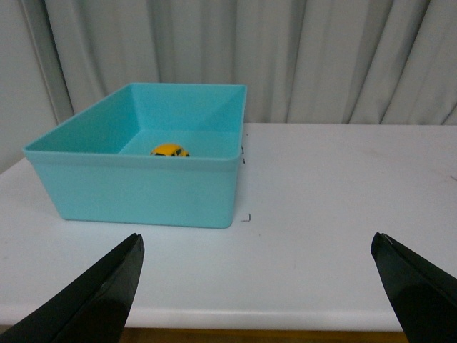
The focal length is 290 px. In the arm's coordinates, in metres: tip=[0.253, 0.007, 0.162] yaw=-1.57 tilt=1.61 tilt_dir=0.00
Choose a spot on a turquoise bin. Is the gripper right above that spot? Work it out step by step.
Turquoise bin: pixel (97, 192)
Where the gripper would land: below the picture
Error right in the picture ≈ -0.163 m
Error up in the picture ≈ 0.215 m
Picture right, in the arm's axes = (cos(yaw), sin(yaw)) = (cos(-1.57), sin(-1.57)) = (0.001, -1.000)
Picture up, in the arm's axes = (-sin(yaw), cos(yaw)) = (1.000, 0.001)
Move = error right * picture right + error up * picture up = -0.163 * (0.001, -1.000) + 0.215 * (1.000, 0.001) = (0.215, 0.163) m
New position = tip + move = (0.253, 0.007) + (0.215, 0.163) = (0.468, 0.170) m
Distance to move = sqrt(0.215^2 + 0.163^2) = 0.270 m
Lined up (within 0.02 m)? 0.270 >= 0.02, so no
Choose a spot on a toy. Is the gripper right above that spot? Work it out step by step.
Toy: pixel (168, 149)
Where the gripper would land: below the picture
Error right in the picture ≈ -0.107 m
Error up in the picture ≈ 0.379 m
Picture right, in the arm's axes = (cos(yaw), sin(yaw)) = (cos(-1.57), sin(-1.57)) = (0.001, -1.000)
Picture up, in the arm's axes = (-sin(yaw), cos(yaw)) = (1.000, 0.001)
Move = error right * picture right + error up * picture up = -0.107 * (0.001, -1.000) + 0.379 * (1.000, 0.001) = (0.379, 0.107) m
New position = tip + move = (0.253, 0.007) + (0.379, 0.107) = (0.632, 0.114) m
Distance to move = sqrt(0.379^2 + 0.107^2) = 0.394 m
Lined up (within 0.02 m)? 0.394 >= 0.02, so no
